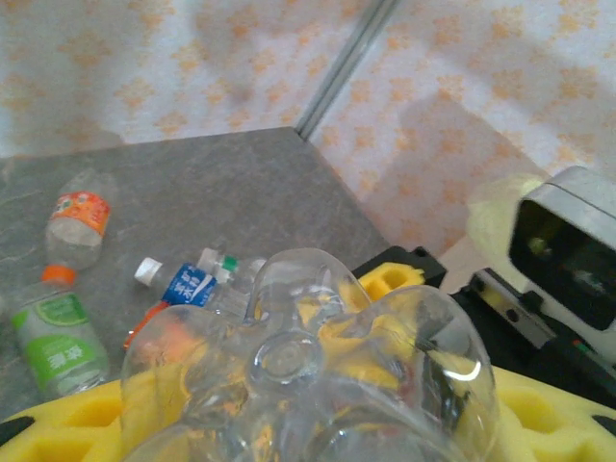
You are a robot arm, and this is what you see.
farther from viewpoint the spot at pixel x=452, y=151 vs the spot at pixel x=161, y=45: the spot at pixel x=452, y=151
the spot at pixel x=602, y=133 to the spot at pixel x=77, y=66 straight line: 28.3 inches
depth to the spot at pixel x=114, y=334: 16.9 inches
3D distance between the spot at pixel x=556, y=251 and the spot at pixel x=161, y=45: 21.1 inches
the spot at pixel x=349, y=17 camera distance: 27.3 inches
